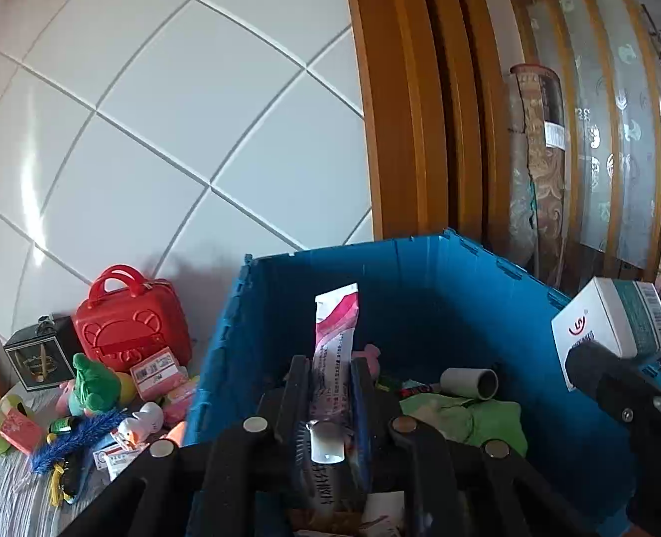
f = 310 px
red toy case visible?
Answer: Yes
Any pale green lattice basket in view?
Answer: No
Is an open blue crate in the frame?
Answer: Yes
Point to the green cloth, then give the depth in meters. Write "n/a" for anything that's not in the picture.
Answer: 477,418, 0.336 meters
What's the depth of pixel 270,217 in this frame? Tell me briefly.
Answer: The range from the camera to pixel 270,217 is 0.812 meters.
